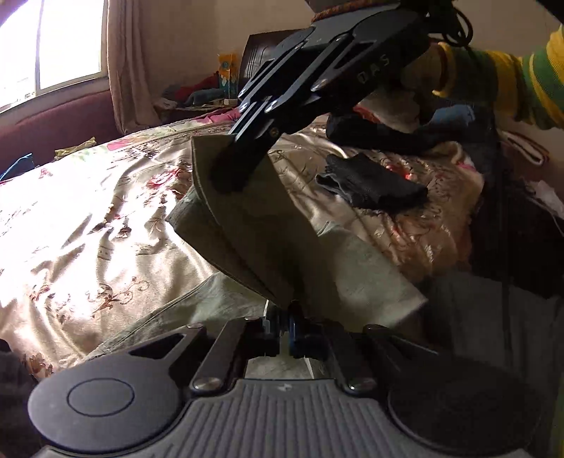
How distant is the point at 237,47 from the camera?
1.559 meters

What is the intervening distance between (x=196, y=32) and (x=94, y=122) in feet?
3.744

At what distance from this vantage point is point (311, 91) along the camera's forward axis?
105 mm

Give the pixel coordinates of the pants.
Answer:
[254,240]

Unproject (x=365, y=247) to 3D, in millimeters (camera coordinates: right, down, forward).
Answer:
(118, 2, 369)

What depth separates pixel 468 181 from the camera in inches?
26.61

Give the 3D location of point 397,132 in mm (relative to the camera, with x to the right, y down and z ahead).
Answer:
(387, -388, 783)

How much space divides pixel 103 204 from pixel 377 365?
1.991 feet

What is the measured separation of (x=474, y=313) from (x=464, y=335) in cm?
3.6

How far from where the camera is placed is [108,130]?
5.319 feet

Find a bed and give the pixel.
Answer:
(88,218)

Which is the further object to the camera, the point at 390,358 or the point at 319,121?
the point at 319,121

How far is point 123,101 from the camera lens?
5.184 feet

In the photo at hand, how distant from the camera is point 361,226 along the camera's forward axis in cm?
43.2

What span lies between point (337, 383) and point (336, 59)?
127mm

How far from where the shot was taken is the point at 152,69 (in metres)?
1.670

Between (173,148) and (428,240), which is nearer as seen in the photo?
(428,240)

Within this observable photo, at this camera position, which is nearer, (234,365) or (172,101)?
(234,365)

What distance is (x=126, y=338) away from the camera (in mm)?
229
